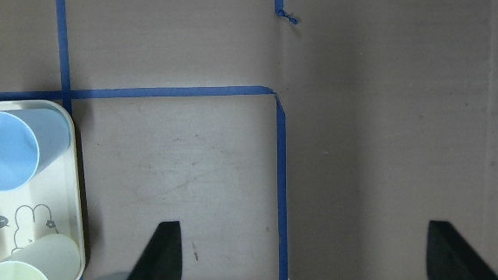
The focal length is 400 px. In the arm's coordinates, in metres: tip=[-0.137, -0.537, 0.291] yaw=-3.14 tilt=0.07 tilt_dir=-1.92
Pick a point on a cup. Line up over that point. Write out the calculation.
Cup: at (20, 152)
Going straight down, the gripper lands at: (283, 122)
Offset right in the picture ≈ -0.288 m
Offset up in the picture ≈ -0.024 m
Picture right, in the arm's axes = (cos(yaw), sin(yaw)) = (cos(-3.14), sin(-3.14)) = (-1.000, -0.002)
Picture up, in the arm's axes = (-sin(yaw), cos(yaw)) = (0.002, -1.000)
Move = offset right × picture right + offset up × picture up = -0.288 × (-1.000, -0.002) + (-0.024) × (0.002, -1.000) = (0.288, 0.025) m
New position = tip + move = (-0.137, -0.537) + (0.288, 0.025) = (0.151, -0.512) m
Length of the move = √(0.288² + 0.025²) = 0.289 m
Lined up to begin with (within 0.02 m)? 0.289 ≥ 0.02, so no
